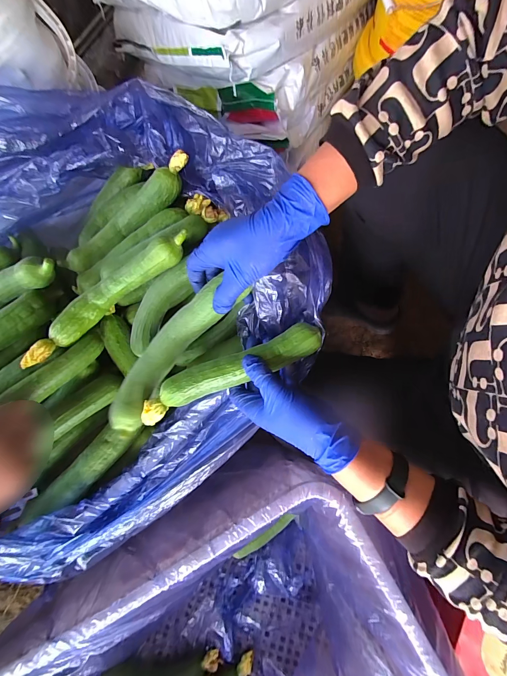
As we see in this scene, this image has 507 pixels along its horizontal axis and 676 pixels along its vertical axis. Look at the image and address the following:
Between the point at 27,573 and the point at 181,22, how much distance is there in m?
0.83

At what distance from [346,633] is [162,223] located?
69.6cm

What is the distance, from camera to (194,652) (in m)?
0.58

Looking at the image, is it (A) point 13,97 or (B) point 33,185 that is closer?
(A) point 13,97

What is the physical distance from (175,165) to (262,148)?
0.12m

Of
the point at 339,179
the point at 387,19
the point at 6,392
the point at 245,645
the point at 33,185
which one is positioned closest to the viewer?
the point at 339,179

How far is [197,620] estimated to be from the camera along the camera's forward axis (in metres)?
0.59

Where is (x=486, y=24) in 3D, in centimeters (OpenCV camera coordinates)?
(17.7, -23.8, 22.4)

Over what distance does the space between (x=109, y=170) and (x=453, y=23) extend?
0.46 m

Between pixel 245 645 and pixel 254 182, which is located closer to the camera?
pixel 254 182

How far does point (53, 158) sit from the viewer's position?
39.1cm

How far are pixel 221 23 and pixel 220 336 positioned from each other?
1.543 feet

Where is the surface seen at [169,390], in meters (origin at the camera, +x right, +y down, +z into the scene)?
(-0.095, 0.059, 0.331)

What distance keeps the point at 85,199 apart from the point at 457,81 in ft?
1.66

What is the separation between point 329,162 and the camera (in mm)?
270

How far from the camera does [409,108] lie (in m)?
0.25

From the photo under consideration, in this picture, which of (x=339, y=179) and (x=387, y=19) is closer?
(x=339, y=179)

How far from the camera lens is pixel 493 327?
21.9 cm

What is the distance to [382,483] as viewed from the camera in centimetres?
28.0

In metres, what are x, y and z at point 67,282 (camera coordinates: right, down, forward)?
(-0.275, -0.082, 0.435)

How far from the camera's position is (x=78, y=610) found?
0.40 metres

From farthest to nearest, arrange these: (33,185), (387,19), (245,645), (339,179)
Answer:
(245,645)
(387,19)
(33,185)
(339,179)

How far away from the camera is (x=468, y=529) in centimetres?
26.7
